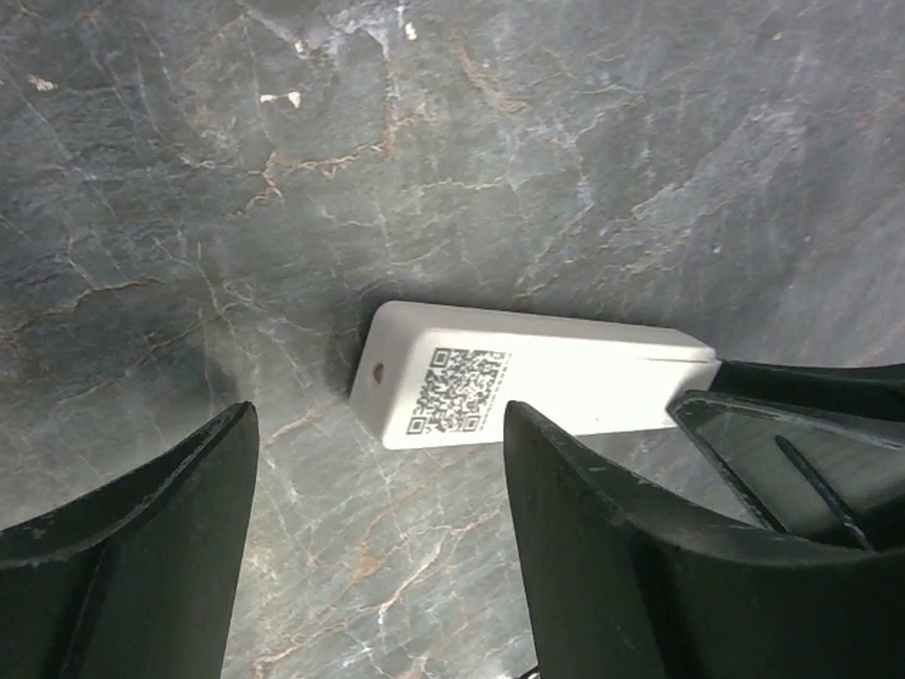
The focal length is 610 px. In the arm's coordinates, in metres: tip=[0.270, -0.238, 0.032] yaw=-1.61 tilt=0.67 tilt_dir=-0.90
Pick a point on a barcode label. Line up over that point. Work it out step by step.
Barcode label: pixel (463, 381)
Going straight down, the gripper lands at: (363, 403)
Offset right in the image ≈ 0.025 m
Offset up in the image ≈ 0.003 m
Image right, in the arm's axes = (cos(yaw), sin(yaw)) = (cos(-1.61), sin(-1.61)) = (-0.039, -0.999)
Image up, in the arm's axes = (-sin(yaw), cos(yaw)) = (0.999, -0.039)
Move = offset right × image right + offset up × image up = 0.025 × (-0.039, -0.999) + 0.003 × (0.999, -0.039) = (0.002, -0.025) m
New position = tip + move = (0.270, -0.238) + (0.002, -0.025) = (0.272, -0.263) m
Length of the move = √(0.002² + (-0.025)²) = 0.025 m
Lined up before moving (within 0.02 m)? 0.025 ≥ 0.02, so no
